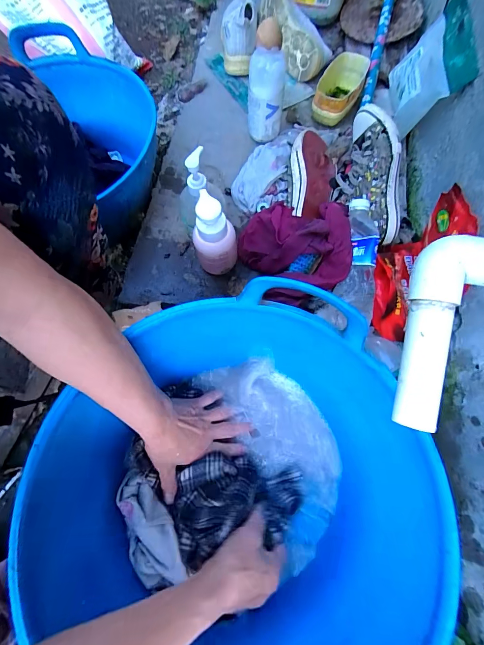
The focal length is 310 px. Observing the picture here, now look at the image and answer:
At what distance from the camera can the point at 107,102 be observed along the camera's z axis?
0.634m

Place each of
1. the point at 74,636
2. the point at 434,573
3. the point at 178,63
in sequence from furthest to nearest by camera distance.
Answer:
the point at 178,63, the point at 434,573, the point at 74,636

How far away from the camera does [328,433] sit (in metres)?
0.448

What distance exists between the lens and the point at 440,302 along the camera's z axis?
19.0 cm

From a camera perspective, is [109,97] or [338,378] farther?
[109,97]

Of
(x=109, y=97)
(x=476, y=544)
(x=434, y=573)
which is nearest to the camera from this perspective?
(x=434, y=573)

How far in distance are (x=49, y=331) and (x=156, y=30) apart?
3.449 feet

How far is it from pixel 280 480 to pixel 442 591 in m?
0.197

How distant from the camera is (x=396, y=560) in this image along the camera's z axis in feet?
1.106

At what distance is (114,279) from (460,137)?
23.07 inches

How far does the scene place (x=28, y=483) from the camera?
302 millimetres

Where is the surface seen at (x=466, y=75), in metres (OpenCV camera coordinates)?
(0.360, -0.398, 0.480)

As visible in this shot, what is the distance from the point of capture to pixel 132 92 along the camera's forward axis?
586 mm

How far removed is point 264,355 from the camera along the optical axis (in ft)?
1.441

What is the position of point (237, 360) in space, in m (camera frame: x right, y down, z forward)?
(-0.008, 0.054, 0.459)

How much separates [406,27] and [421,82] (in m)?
0.288

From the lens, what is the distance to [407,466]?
1.117ft

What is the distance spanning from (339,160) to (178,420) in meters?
0.547

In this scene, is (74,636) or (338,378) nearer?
(74,636)

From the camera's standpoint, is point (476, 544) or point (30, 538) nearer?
point (30, 538)

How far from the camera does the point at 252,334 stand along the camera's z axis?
15.91 inches

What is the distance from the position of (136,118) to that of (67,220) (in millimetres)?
494

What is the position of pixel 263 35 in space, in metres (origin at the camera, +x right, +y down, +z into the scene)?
(0.033, -0.468, 0.480)
